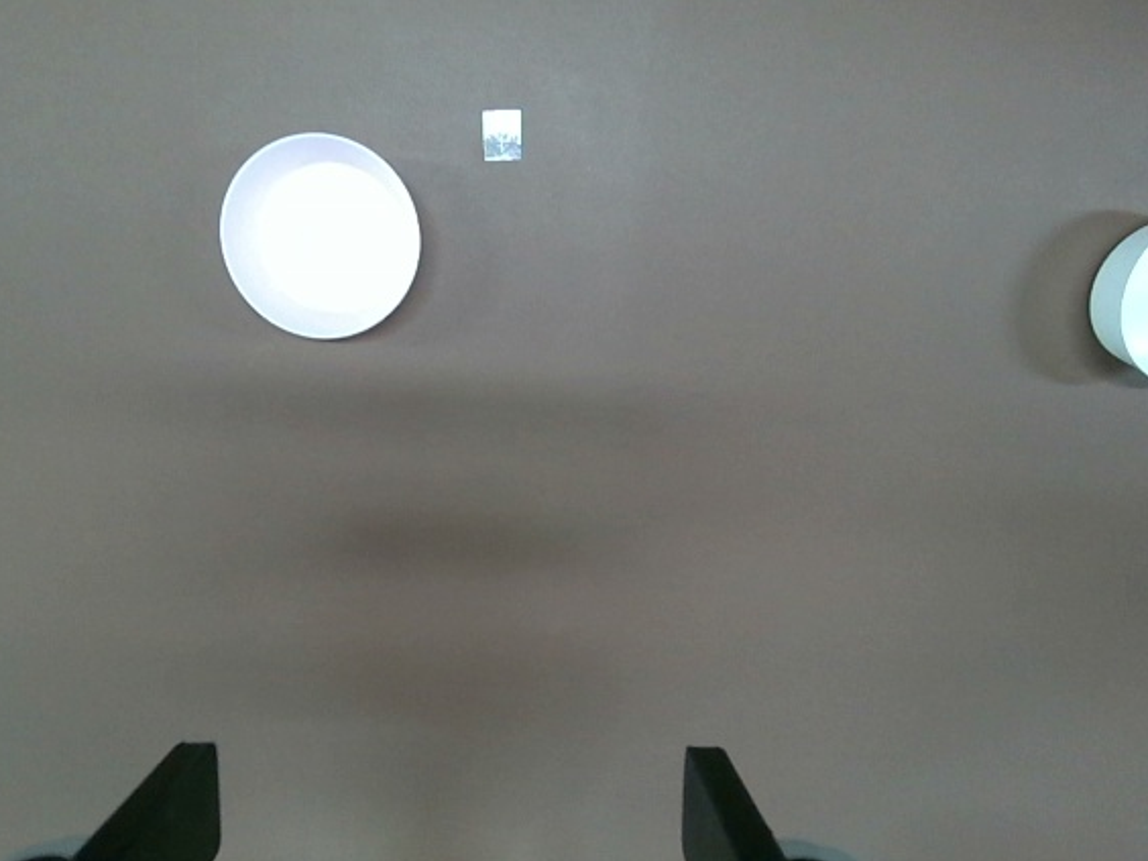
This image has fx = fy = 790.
Is a small tag visible? Yes or no? -> yes
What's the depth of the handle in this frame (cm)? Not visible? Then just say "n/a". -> n/a
